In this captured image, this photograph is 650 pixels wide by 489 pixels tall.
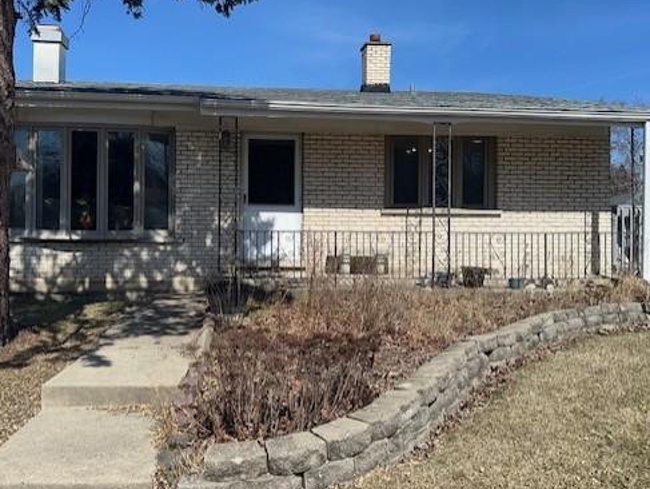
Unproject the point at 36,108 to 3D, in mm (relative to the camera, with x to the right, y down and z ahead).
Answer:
(-4387, -2061, 8773)

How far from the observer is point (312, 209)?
10.0 metres

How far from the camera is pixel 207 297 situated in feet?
26.4

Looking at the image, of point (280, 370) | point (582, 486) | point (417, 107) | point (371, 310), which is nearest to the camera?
point (582, 486)

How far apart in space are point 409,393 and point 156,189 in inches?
264

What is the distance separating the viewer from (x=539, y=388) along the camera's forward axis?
16.6 feet

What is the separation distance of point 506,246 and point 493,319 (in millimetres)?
4043

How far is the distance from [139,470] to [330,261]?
576cm

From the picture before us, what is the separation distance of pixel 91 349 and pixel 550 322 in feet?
15.7

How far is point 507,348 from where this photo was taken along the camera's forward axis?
5858 millimetres

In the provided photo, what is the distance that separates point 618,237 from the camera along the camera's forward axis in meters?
11.4

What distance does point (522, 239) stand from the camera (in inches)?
410

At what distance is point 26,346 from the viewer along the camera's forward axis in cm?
554

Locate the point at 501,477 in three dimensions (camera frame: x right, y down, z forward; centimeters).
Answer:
(97, 129, 340)

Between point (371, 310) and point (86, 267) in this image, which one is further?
point (86, 267)

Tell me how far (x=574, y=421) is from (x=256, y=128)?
704 centimetres

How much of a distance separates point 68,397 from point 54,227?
224 inches

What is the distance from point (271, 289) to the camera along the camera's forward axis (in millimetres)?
8387

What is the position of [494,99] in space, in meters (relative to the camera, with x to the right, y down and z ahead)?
(3.22, -2.76, 11.50)

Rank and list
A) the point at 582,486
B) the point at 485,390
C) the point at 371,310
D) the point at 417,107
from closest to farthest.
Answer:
the point at 582,486, the point at 485,390, the point at 371,310, the point at 417,107

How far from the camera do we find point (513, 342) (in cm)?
595

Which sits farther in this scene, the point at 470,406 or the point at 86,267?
the point at 86,267

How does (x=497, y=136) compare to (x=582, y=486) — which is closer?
(x=582, y=486)
